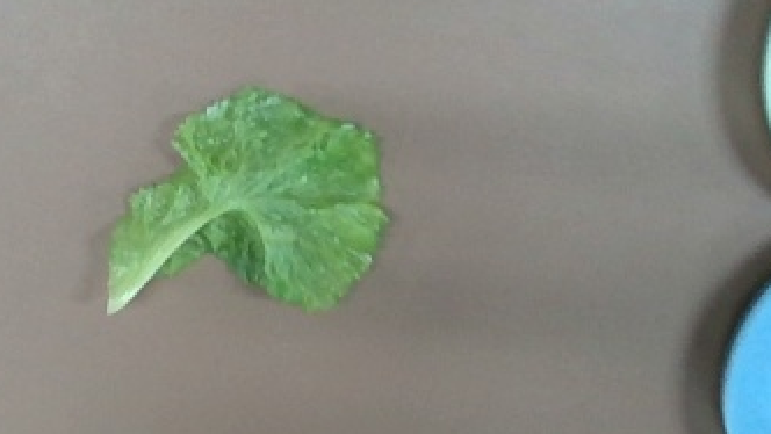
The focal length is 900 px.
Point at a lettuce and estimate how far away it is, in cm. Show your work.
Pixel: (272, 193)
Edge pixels: (132, 201), (380, 198)
Size in the image = sqrt((380 - 132)^2 + (201 - 198)^2) = 248 px
Physical size ≈ 14.2 cm
Distance from the camera = focal length * physical size / size in the image = 900 * 14.2 / 248 = 51.5 cm
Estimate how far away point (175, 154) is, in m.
0.51
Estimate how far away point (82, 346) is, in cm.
53.6
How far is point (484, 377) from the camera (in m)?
0.56
